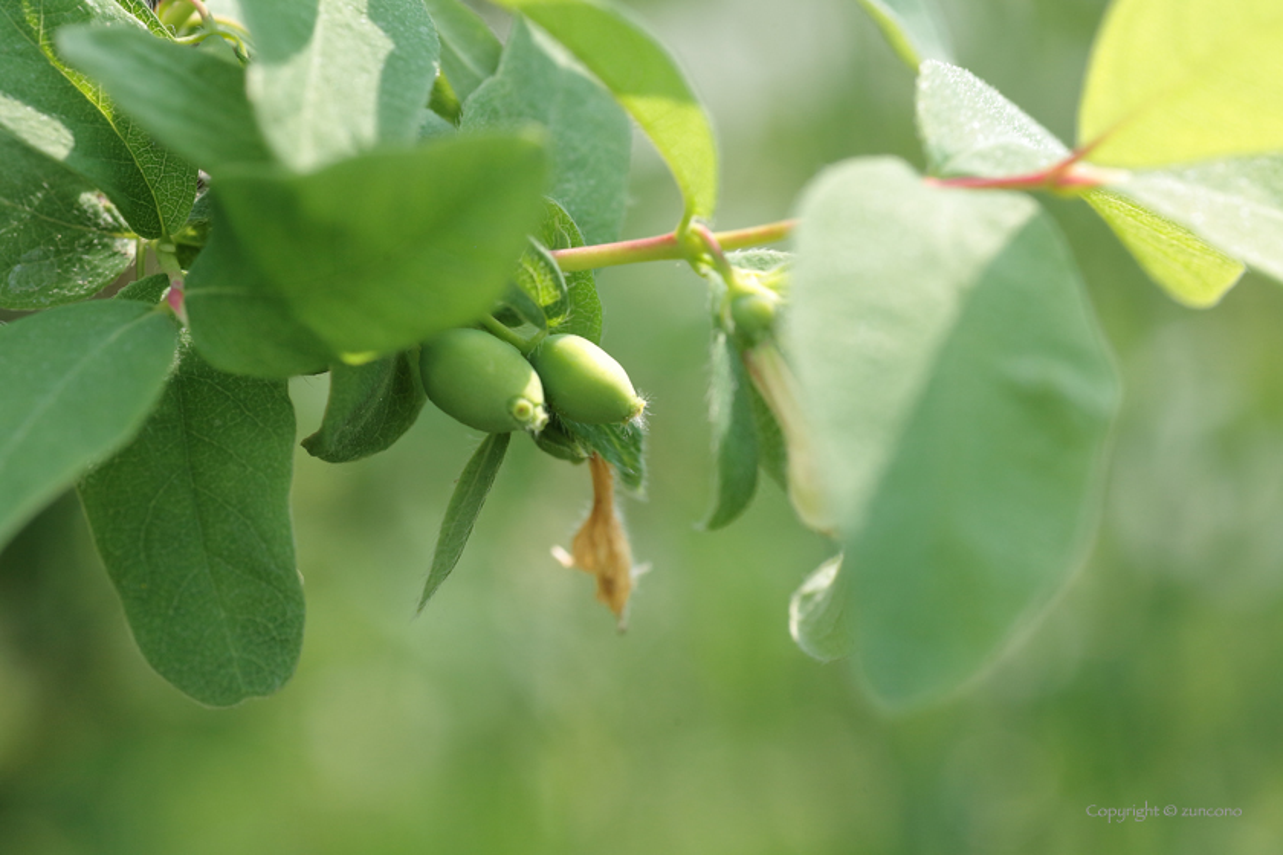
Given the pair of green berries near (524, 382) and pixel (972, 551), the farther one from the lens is the pair of green berries near (524, 382).
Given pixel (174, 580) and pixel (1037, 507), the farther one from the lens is pixel (174, 580).
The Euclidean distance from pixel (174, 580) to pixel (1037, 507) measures 2.7 in.
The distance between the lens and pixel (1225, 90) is 4.5 in.
